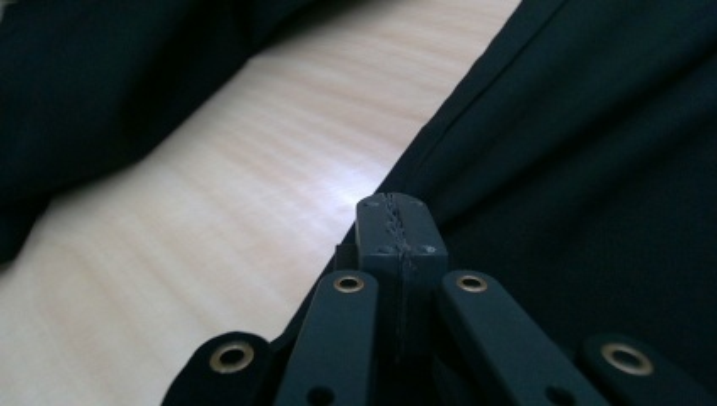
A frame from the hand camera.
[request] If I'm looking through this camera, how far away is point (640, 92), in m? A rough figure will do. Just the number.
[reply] 0.10
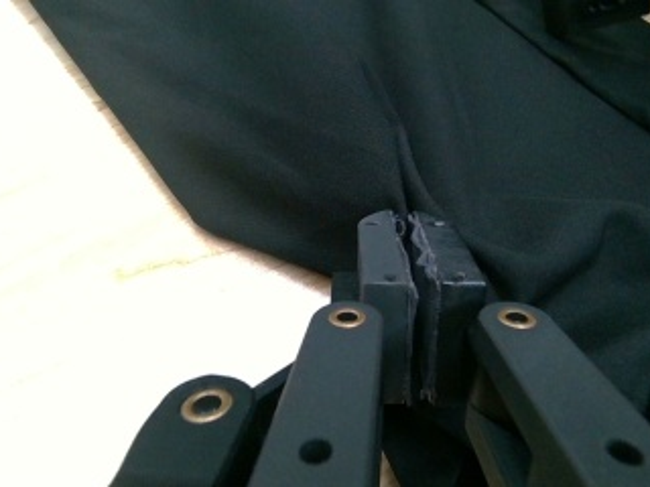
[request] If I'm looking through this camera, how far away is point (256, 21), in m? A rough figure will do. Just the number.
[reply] 0.18
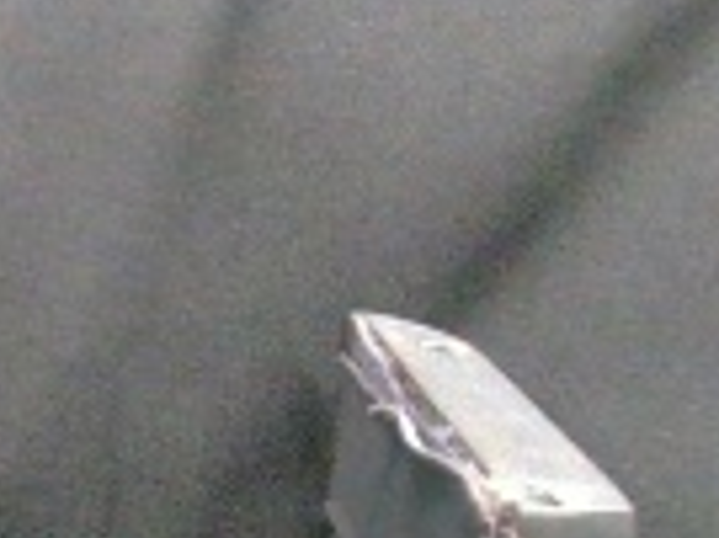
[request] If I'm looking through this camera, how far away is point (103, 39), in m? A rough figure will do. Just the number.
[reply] 0.18
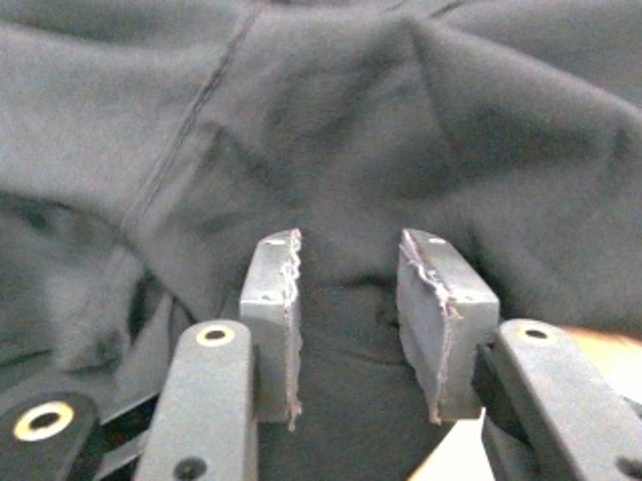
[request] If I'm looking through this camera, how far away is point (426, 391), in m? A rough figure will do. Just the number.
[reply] 0.09
